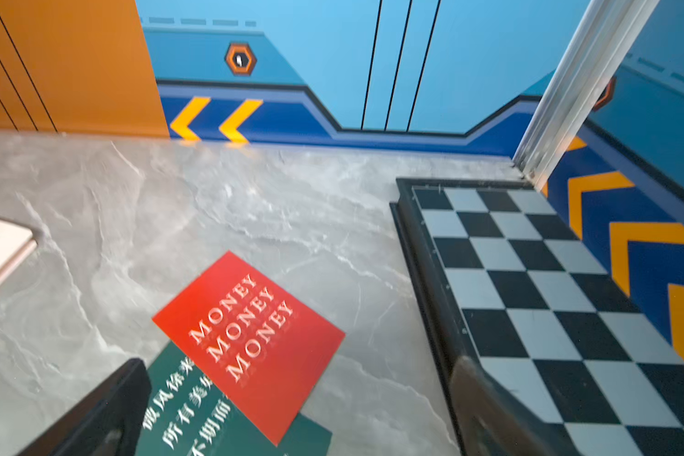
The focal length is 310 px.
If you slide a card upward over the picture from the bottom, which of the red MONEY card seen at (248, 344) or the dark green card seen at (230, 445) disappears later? the red MONEY card
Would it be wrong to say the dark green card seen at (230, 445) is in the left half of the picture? no
